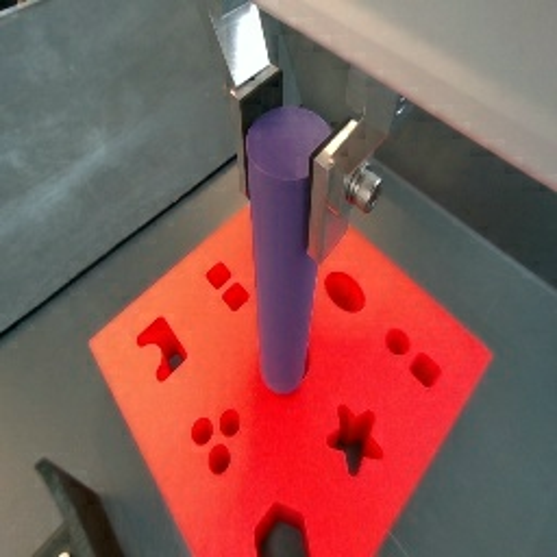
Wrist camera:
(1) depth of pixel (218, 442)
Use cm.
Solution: 23.1 cm
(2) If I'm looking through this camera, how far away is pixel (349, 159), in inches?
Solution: 4.5 in
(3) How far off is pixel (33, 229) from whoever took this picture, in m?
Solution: 0.354 m
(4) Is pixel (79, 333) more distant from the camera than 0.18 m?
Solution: yes
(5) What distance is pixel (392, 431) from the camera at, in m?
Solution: 0.231 m
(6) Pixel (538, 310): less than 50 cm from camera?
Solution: yes
